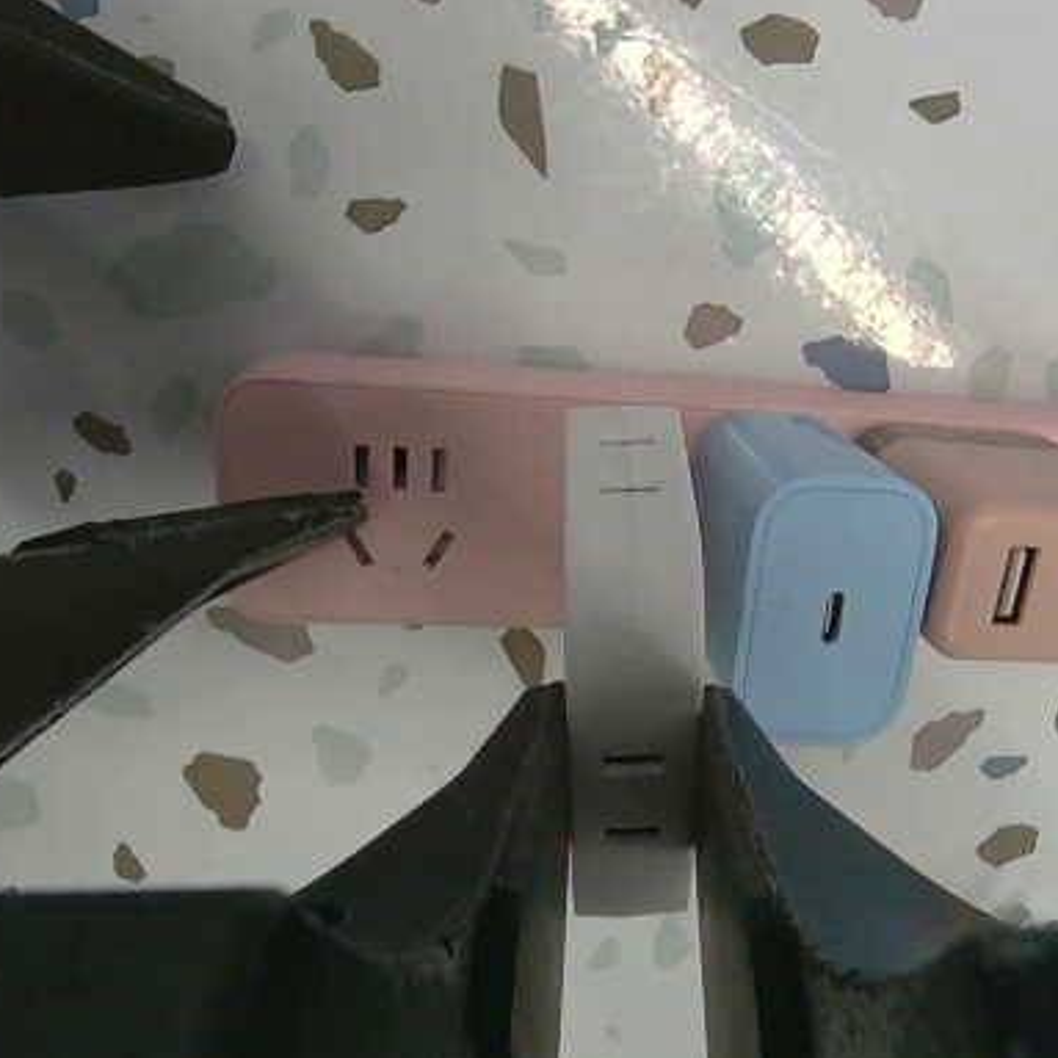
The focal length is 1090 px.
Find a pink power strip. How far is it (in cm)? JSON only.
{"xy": [451, 448], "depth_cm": 18.3}
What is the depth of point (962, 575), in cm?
15.7
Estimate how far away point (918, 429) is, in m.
0.190
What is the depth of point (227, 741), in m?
0.226
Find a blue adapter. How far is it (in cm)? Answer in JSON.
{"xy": [816, 537], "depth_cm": 15.3}
